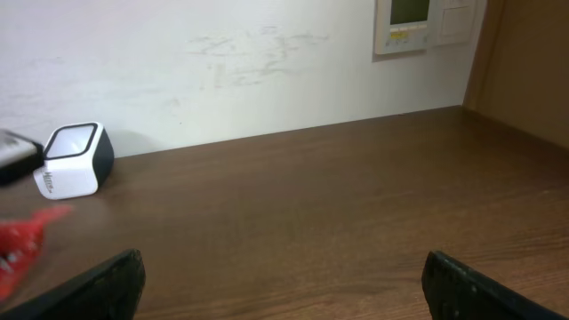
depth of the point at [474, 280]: 7 centimeters.
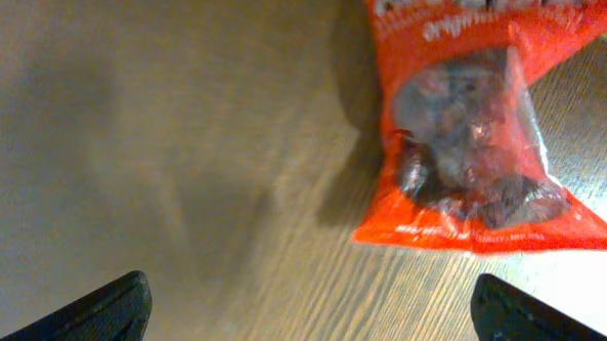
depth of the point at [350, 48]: 20 centimeters.
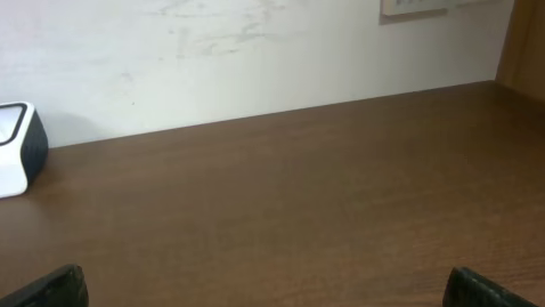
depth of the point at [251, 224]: 39 centimeters.
